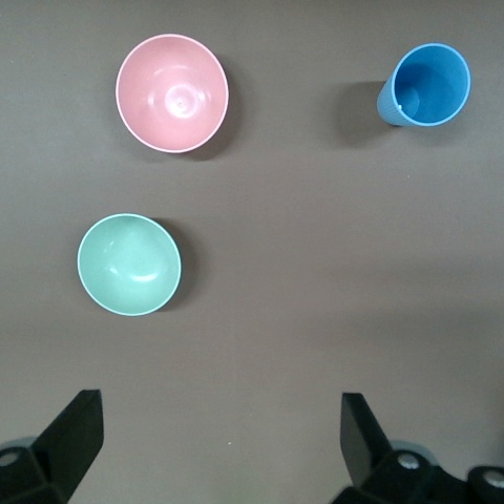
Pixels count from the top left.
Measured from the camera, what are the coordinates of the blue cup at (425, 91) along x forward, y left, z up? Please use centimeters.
[50.5, -21.7, 20.3]
